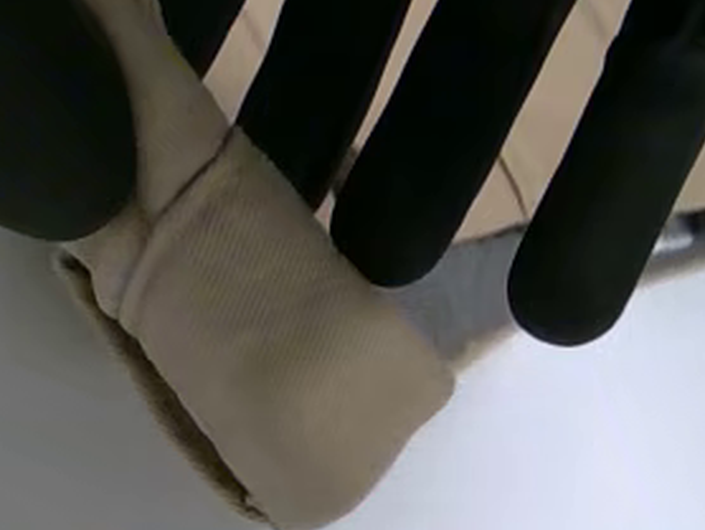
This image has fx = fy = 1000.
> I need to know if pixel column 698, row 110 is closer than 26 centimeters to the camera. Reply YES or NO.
YES.
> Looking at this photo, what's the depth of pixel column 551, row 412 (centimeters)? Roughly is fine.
Approx. 29 centimeters.
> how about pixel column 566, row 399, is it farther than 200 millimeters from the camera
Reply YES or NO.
YES.
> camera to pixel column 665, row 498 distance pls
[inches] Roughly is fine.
Approx. 12 inches.
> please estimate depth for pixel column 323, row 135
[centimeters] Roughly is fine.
Approx. 14 centimeters.
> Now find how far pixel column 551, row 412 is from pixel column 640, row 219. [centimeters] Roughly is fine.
Approx. 17 centimeters.
